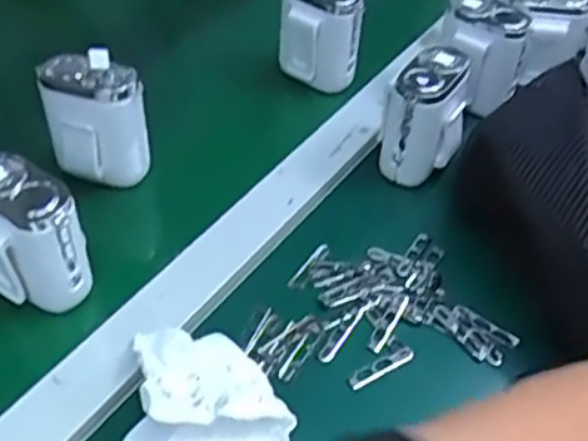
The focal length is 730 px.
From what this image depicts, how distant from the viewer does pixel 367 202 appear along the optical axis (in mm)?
532

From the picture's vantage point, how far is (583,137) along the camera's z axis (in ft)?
1.506

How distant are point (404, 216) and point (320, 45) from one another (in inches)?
6.26

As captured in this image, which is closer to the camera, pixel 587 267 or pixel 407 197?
pixel 587 267

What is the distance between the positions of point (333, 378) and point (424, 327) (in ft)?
0.228

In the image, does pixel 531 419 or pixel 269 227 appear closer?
pixel 531 419

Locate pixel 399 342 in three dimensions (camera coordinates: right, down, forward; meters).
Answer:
(0.064, 0.074, 0.441)

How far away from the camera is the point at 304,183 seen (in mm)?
527

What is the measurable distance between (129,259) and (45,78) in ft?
0.498

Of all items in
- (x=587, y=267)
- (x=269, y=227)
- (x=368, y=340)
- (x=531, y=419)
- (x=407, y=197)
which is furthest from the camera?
(x=407, y=197)

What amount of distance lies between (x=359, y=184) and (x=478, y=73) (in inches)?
5.35

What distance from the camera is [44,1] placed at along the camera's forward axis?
0.910 m

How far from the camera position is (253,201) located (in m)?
0.511

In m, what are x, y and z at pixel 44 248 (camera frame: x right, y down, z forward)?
(-0.140, 0.016, 0.410)

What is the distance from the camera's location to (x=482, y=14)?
1.867ft

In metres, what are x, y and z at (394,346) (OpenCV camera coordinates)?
(0.061, 0.076, 0.439)

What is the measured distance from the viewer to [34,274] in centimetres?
42.6

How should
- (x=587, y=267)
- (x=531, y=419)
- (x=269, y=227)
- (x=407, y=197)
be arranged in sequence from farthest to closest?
(x=407, y=197) > (x=269, y=227) > (x=587, y=267) > (x=531, y=419)

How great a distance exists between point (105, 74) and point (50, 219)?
12.8 centimetres

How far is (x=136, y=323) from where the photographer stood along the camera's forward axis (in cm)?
43.6

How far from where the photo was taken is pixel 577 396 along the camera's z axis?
0.274 meters

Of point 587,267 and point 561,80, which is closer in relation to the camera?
point 587,267

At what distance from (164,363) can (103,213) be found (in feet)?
0.573
